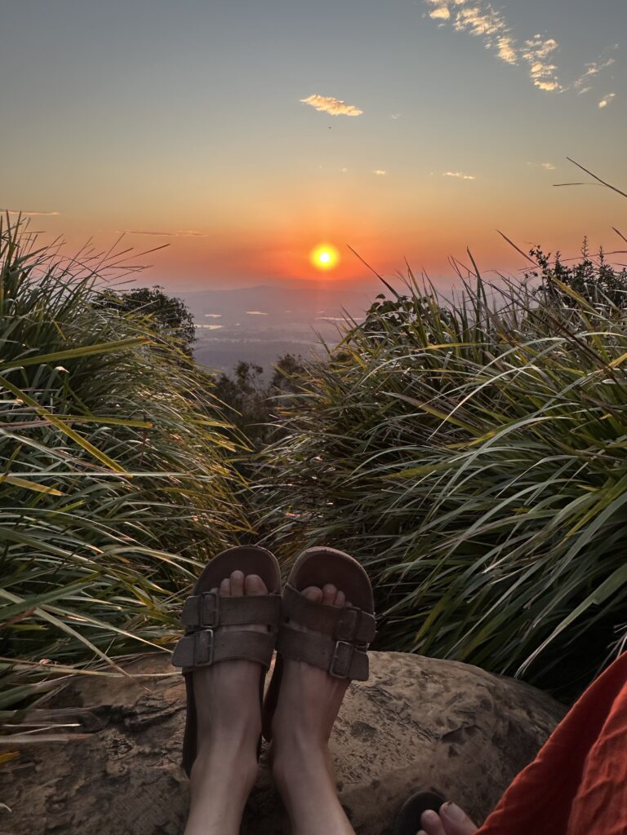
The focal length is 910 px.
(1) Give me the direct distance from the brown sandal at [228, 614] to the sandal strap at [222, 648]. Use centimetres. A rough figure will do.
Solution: 4
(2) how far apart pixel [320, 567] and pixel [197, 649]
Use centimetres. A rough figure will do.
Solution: 15
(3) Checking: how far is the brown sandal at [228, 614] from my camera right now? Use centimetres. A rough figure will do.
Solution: 87
